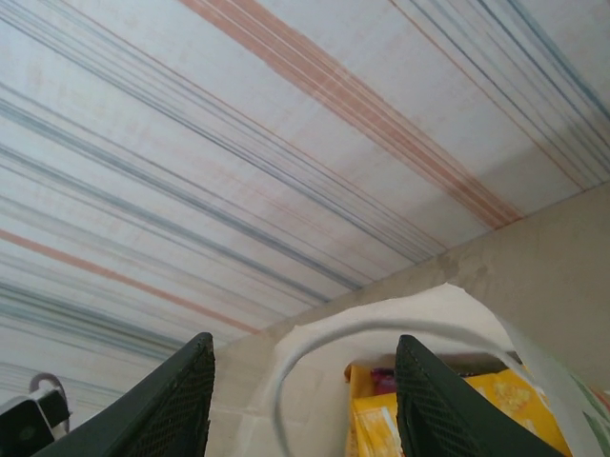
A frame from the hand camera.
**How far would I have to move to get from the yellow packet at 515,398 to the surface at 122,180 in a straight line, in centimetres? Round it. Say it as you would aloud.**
forty-nine centimetres

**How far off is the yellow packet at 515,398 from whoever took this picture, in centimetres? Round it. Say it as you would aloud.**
twenty-one centimetres

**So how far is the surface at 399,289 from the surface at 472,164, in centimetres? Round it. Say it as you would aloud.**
twenty-four centimetres

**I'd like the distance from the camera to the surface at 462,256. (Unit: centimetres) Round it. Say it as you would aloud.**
fifty centimetres

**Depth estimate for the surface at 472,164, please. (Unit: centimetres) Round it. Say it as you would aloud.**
thirty-nine centimetres

